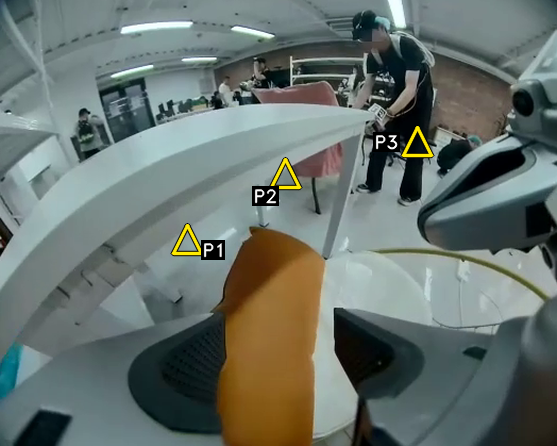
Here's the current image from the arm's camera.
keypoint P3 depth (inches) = 39
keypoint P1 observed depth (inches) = 42
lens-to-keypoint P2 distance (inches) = 69
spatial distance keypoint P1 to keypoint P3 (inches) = 76
